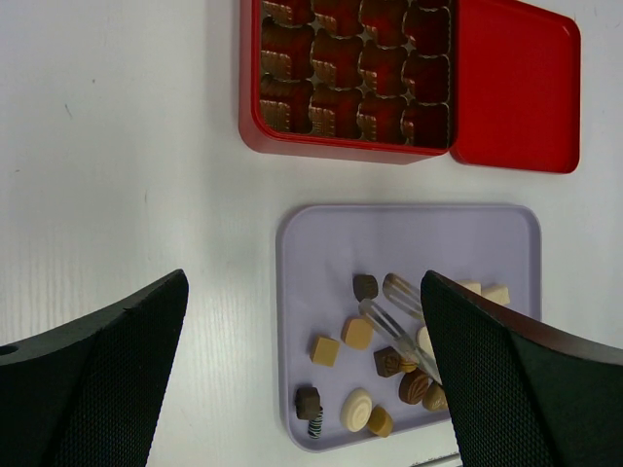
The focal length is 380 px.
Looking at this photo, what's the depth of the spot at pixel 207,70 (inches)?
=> 12.3 in.
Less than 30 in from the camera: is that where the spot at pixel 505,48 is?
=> Yes.
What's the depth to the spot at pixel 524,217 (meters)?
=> 0.435 m.
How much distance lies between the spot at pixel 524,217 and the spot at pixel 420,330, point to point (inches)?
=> 7.4 in.
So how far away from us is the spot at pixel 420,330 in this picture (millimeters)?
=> 376 mm.
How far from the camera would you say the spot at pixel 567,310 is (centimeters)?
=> 46.7 cm.
